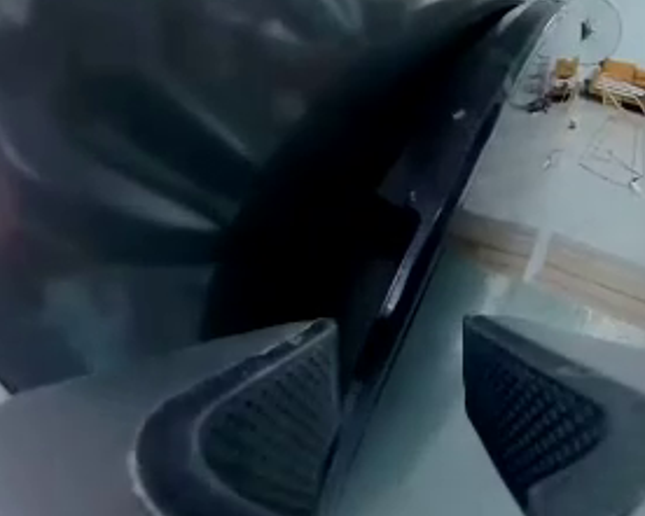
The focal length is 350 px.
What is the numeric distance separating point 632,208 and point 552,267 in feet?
4.251

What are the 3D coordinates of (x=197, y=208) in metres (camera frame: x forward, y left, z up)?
(0.096, 0.034, 0.012)

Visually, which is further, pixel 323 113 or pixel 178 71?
pixel 323 113

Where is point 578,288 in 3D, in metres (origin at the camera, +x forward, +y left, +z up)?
(1.004, -0.827, -0.148)

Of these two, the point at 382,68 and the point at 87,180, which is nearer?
the point at 87,180

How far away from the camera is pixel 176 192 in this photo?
3.52 inches

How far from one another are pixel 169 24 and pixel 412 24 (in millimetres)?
92

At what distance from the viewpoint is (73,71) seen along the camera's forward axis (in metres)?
0.058

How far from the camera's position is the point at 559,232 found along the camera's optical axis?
1542mm

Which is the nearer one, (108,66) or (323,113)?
(108,66)

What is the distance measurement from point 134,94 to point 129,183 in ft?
0.068

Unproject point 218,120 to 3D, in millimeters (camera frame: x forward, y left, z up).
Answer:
(86, 28, 34)

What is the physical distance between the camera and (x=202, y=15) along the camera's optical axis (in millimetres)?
67

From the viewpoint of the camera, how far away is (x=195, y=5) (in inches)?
2.56

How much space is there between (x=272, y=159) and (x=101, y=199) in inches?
1.88

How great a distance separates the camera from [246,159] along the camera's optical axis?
0.321 feet

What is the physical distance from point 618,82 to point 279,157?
19.873 feet

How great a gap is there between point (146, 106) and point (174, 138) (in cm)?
1.1

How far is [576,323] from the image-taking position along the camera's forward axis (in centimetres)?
79.7

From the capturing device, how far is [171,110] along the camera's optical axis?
7.7 cm

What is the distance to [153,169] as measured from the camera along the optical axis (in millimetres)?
82
